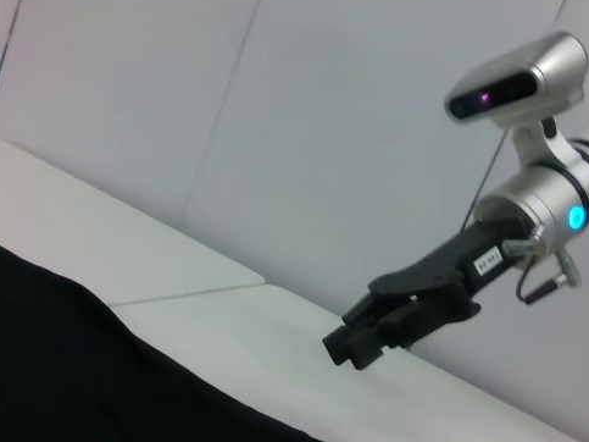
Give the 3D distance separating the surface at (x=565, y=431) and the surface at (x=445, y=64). 45.0 cm
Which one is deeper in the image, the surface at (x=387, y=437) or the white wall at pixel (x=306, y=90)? the white wall at pixel (x=306, y=90)
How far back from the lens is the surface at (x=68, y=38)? 109.5 cm
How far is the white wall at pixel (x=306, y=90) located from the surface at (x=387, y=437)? 50.1 cm
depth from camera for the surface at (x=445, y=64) 91.6 cm
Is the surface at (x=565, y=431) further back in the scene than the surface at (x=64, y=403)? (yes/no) yes
